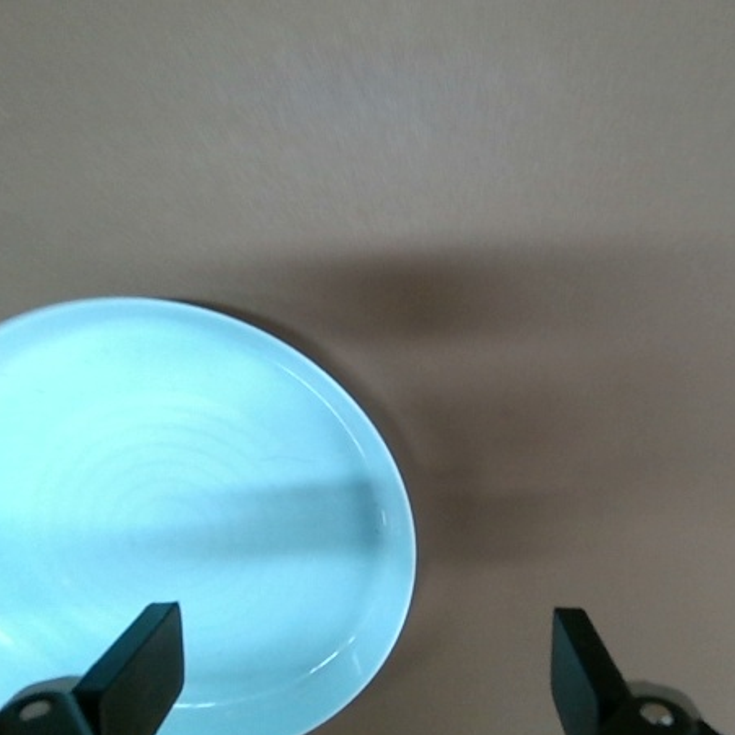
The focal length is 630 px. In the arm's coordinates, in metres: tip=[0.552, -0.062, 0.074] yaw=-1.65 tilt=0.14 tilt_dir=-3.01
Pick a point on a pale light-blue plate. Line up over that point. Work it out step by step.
Pale light-blue plate: at (108, 457)
Spot straight below the gripper: (377, 504)
Gap right in the picture ≈ -0.098 m
Gap up in the picture ≈ 0.019 m
Picture right, in the arm's axes = (cos(yaw), sin(yaw)) = (cos(-1.65), sin(-1.65)) = (-0.079, -0.997)
Picture up, in the arm's axes = (-sin(yaw), cos(yaw)) = (0.997, -0.079)
Move = gap right * picture right + gap up * picture up = -0.098 * (-0.079, -0.997) + 0.019 * (0.997, -0.079) = (0.027, 0.096) m
New position = tip + move = (0.552, -0.062) + (0.027, 0.096) = (0.579, 0.034) m
Distance to move = sqrt(0.027^2 + 0.096^2) = 0.100 m
Lined up before moving (within 0.02 m)? 0.100 >= 0.02, so no
